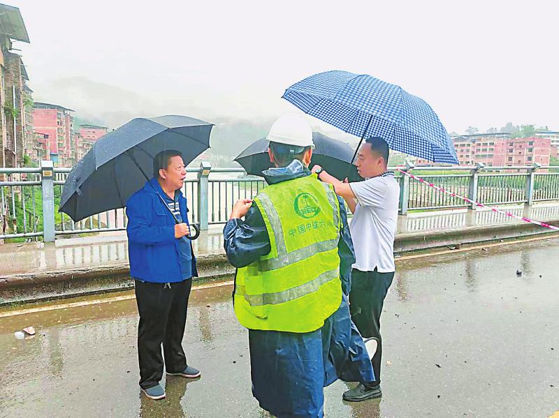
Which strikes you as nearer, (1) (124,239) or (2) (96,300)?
(2) (96,300)

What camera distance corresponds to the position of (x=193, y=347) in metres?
3.96

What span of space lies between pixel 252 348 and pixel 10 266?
4337mm

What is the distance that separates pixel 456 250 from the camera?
26.9 ft

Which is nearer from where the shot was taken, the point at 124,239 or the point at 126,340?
the point at 126,340

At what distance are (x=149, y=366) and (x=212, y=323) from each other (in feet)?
4.81

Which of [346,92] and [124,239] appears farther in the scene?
[124,239]

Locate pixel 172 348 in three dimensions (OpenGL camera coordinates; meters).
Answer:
(-0.80, -1.04, -3.33)

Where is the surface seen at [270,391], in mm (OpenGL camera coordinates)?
(-41, -866, -2117)

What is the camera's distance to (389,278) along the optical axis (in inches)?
122

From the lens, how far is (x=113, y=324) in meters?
4.39

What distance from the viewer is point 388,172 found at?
3107mm

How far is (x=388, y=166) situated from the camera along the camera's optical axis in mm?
3203

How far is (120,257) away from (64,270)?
0.85 metres

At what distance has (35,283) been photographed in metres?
4.99

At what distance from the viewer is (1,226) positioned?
7340 millimetres

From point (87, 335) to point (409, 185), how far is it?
7978 millimetres

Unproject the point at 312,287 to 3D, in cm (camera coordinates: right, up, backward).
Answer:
(15, -37, -207)

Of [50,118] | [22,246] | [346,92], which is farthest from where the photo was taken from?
[50,118]

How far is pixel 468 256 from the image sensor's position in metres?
7.77

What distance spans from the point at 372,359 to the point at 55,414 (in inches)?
82.6

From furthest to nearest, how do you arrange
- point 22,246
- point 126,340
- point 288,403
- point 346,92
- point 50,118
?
point 50,118 > point 22,246 > point 126,340 > point 346,92 > point 288,403

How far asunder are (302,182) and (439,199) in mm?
9374
